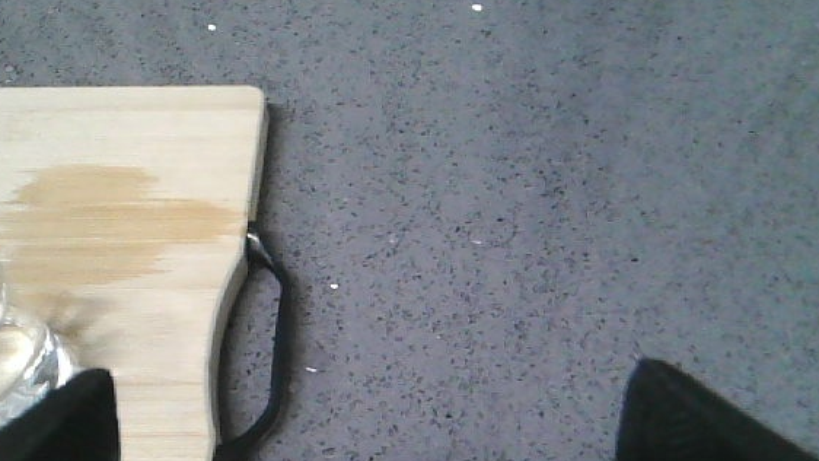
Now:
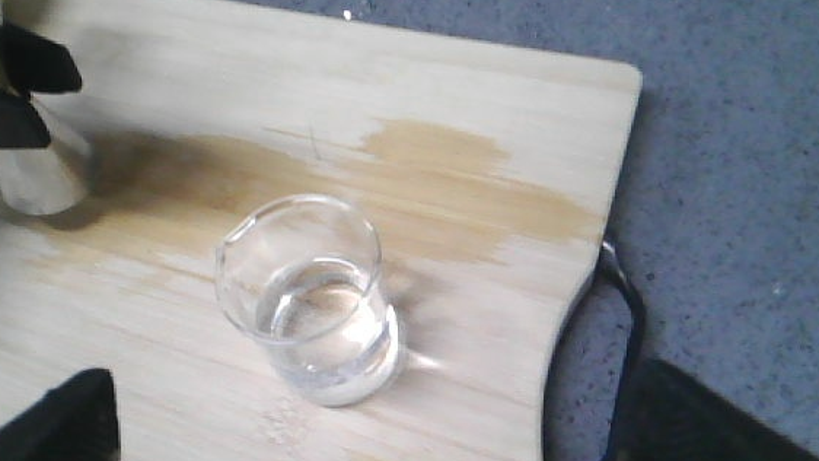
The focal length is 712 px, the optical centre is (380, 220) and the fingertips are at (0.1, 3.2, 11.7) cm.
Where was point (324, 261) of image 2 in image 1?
out of view
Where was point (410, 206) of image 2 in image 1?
[70, 242]
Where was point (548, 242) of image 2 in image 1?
[200, 244]
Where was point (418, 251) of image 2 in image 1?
[82, 280]
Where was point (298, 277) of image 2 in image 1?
out of view
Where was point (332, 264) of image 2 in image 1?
out of view
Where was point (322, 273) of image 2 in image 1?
out of view
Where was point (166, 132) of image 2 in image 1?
out of view
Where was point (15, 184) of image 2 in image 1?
out of view
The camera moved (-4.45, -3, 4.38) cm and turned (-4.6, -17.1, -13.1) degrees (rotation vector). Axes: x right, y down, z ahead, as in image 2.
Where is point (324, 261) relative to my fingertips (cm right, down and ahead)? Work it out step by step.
In image 1: out of view, so can't triangulate
Depth by eye ≈ 26.2 cm
Right of the camera = (x - centre x) * depth / focal length = (324 - 380) * 26.2 / 712 = -2.1 cm
Down from the camera = (y - centre y) * depth / focal length = (261 - 220) * 26.2 / 712 = 1.5 cm
From the fingertips = (right, down, depth) - fingertips = (-2.1, 1.5, 26.2) - (0.1, 3.2, 11.7) = (-2.2, -1.7, 14.5) cm
Is that point where the fingertips would close? no
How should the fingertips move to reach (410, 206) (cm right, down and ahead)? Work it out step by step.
In image 1: (70, 242)
Lens distortion: small
Without the rotation = (70, 242) rotated by (4.6, 17.1, 13.1) degrees = (307, 143)
Shift in x = 307 - 410 = -103 px
Pixels from centre = 307 - 380 = -73 px
Depth = (focal length * move right - pixels from centre * move ahead) / shift = (712 * (-4.45) - (-73) * 4.38) / (-103) = (-3168.4 - (-319.74)) / (-103) = -2848.66 / (-103) = 27.7 cm
Right of the camera = (x - centre x) * depth / focal length = (410 - 380) * 27.7 / 712 = 1.2 cm
Down from the camera = (y - centre y) * depth / focal length = (206 - 220) * 27.7 / 712 = -0.5 cm
From the fingertips = (right, down, depth) - fingertips = (1.2, -0.5, 27.7) - (0.1, 3.2, 11.7) = (1.1, -3.7, 16.0) cm
Is that point where the fingertips would close? no
